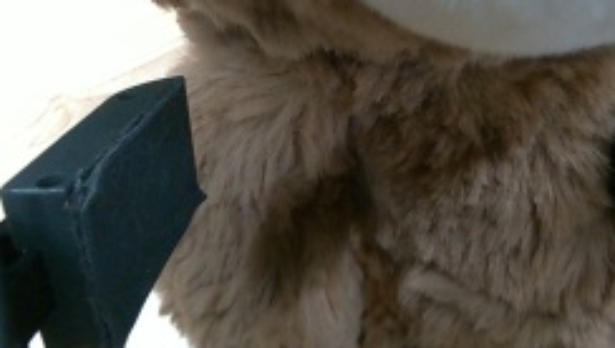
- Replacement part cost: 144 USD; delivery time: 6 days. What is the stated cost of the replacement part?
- 144 USD
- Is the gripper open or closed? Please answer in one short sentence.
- The gripper appears to be open.
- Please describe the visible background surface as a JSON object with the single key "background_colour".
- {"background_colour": "white"}
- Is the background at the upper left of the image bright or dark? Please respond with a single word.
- Bright
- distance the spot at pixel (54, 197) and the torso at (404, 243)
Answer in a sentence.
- Between the spot at pixel (54, 197) and the torso at (404, 243), the distance is 56 mm.
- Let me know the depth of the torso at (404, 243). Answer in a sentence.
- From the viewpoint of this photo, the torso at (404, 243) is 98 mm away.
